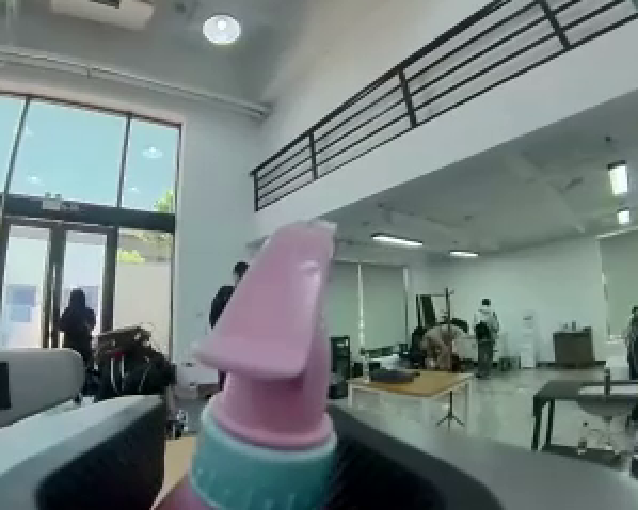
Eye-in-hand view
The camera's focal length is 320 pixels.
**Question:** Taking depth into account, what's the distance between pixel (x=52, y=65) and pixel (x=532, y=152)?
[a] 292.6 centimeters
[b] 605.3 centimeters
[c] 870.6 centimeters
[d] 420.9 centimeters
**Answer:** [b] 605.3 centimeters

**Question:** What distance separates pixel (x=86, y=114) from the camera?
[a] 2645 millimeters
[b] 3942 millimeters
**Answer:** [b] 3942 millimeters

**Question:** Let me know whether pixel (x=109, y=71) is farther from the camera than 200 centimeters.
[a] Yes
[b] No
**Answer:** [a] Yes

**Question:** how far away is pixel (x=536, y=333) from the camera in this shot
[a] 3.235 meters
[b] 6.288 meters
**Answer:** [b] 6.288 meters

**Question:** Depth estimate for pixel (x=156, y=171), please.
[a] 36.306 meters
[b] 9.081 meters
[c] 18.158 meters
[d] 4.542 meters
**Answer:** [d] 4.542 meters

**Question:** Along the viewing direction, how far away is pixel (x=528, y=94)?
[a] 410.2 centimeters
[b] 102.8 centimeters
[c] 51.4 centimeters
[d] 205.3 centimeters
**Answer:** [d] 205.3 centimeters

